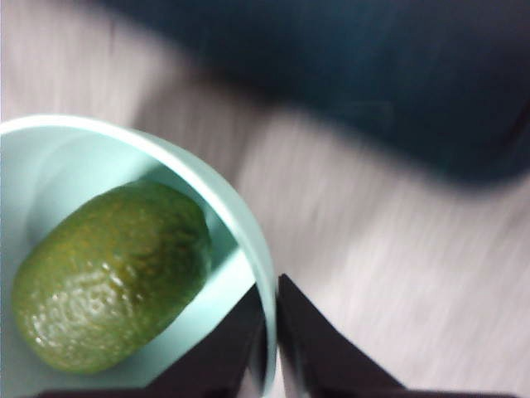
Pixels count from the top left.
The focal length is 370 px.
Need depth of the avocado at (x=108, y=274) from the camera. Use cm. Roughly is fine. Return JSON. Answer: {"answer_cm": 11}
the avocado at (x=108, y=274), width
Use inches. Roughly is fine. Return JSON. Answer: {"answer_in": 2}
